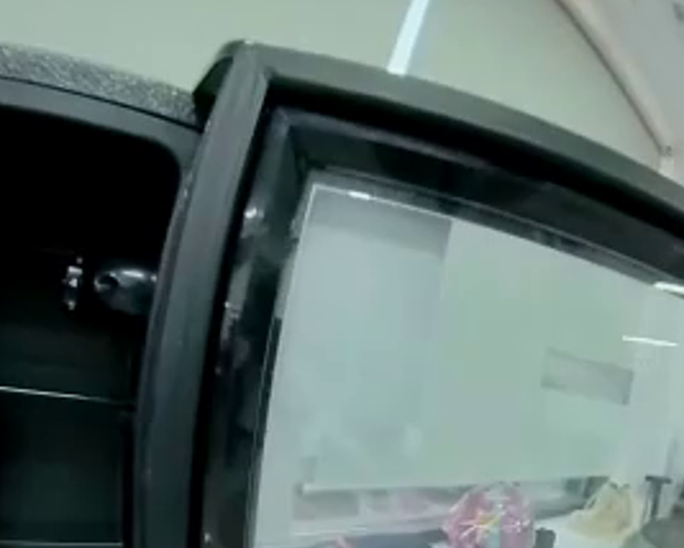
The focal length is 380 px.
**How far off is pixel (x=544, y=101) from whoever took this picture (centimeters)?**
Its depth is about 129.5 cm.

**Need the camera-distance difference: pixel (x=93, y=441) minus pixel (x=226, y=208). Report lengths in centimeters.**
I'd say 24.0 cm.

**Does pixel (x=236, y=277) appear closer to the camera than pixel (x=390, y=57) in this picture? (Y/N)**
Y

**How far from the camera would you say pixel (x=626, y=85) is (centimeters)?**
I'd estimate 162.2 cm.

**Camera-to-pixel (x=662, y=103) range (centimeters)?**
About 167.8 cm from the camera.

